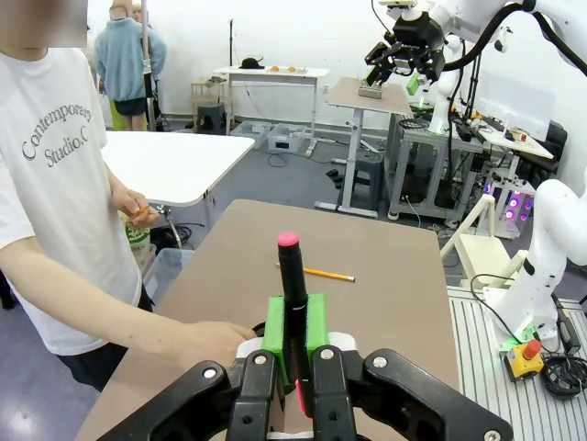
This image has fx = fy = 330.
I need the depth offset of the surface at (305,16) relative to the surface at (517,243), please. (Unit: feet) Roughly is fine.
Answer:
3 ft
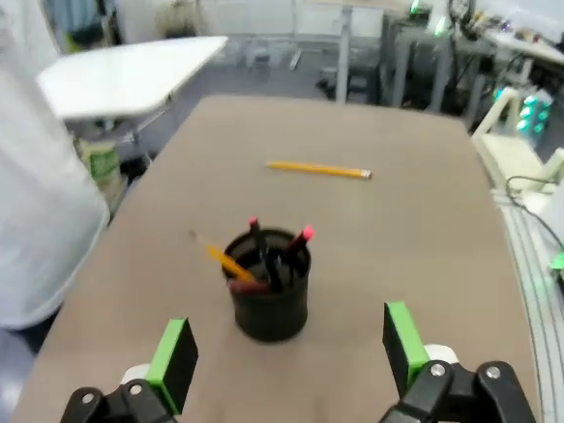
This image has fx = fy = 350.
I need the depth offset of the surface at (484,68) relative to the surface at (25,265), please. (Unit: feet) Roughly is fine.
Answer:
5 ft
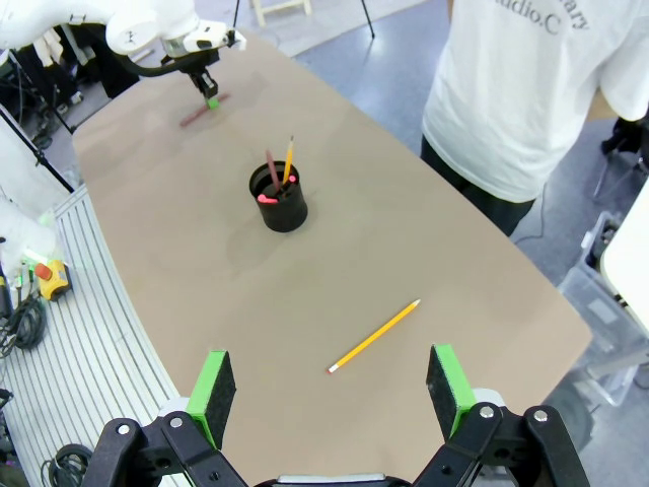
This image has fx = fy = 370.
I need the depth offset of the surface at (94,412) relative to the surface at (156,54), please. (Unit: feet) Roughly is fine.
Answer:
-6 ft
